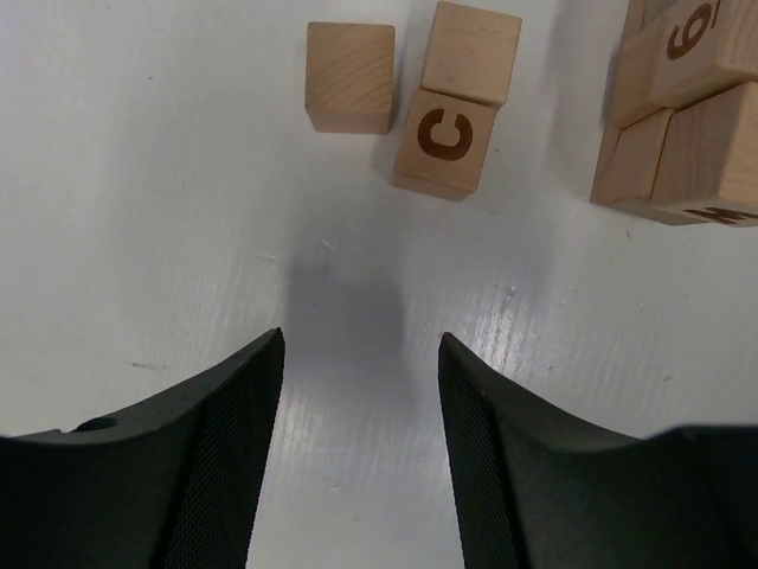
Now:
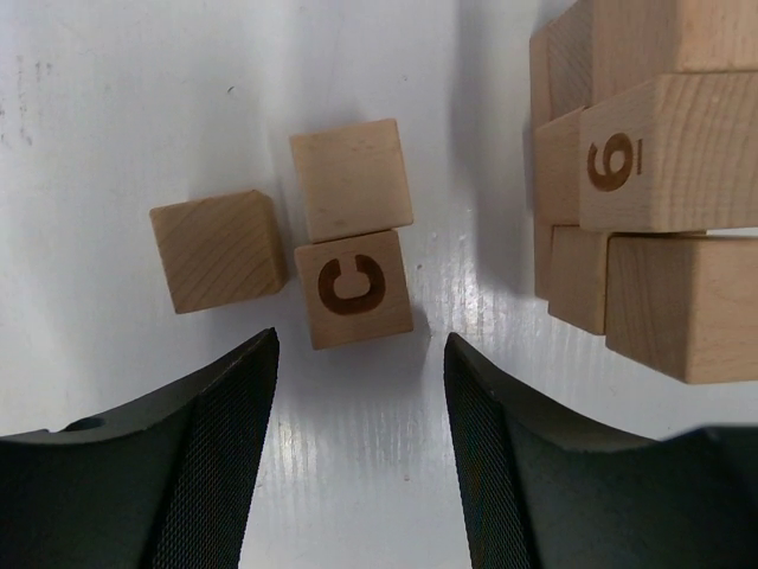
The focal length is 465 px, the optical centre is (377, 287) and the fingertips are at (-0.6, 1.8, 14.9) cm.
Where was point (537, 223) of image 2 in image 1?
[606, 132]
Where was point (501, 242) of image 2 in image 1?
[570, 147]
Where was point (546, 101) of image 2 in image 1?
[638, 21]
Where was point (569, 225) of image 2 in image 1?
[636, 122]
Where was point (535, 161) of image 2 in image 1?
[617, 77]
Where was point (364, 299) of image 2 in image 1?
[449, 149]
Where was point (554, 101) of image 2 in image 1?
[647, 16]
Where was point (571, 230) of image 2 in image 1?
[637, 125]
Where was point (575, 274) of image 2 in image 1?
[633, 158]
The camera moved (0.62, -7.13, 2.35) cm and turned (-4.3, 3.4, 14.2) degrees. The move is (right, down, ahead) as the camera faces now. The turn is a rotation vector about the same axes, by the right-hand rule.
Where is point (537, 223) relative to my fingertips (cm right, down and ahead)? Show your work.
In image 1: (606, 132)
Lens distortion: small
Without the rotation = (606, 132) rotated by (4.3, -3.4, -14.2) degrees = (531, 48)
Disparity in y = 48 - 223 = -175 px
Pixels from centre = 48 - 287 = -239 px
Depth = (focal length * move down - pixels from centre * move ahead) / disparity = (465 * (-7.13) - (-239) * 2.35) / (-175) = (-3315.45 - (-561.65)) / (-175) = -2753.8 / (-175) = 15.7 cm
Right of the camera = (x - centre x) * depth / focal length = (537 - 377) * 15.7 / 465 = 5.4 cm
Down from the camera = (y - centre y) * depth / focal length = (223 - 287) * 15.7 / 465 = -2.2 cm
Offset = (right, down, depth) - fingertips = (5.4, -2.2, 15.7) - (-0.6, 1.8, 14.9) = (6.0, -4.0, 0.8) cm
Between the fingers? no
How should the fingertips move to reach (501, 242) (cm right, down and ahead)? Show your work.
In image 1: (570, 147)
Lens distortion: small
Without the rotation = (570, 147) rotated by (4.3, -3.4, -14.2) degrees = (499, 71)
Disparity in y = 71 - 242 = -171 px
Pixels from centre = 71 - 287 = -216 px
Depth = (focal length * move down - pixels from centre * move ahead) / disparity = (465 * (-7.13) - (-216) * 2.35) / (-171) = (-3315.45 - (-507.6)) / (-171) = -2807.85 / (-171) = 16.4 cm
Right of the camera = (x - centre x) * depth / focal length = (501 - 377) * 16.4 / 465 = 4.4 cm
Down from the camera = (y - centre y) * depth / focal length = (242 - 287) * 16.4 / 465 = -1.6 cm
Offset = (right, down, depth) - fingertips = (4.4, -1.6, 16.4) - (-0.6, 1.8, 14.9) = (5.0, -3.4, 1.5) cm
Between the fingers? no
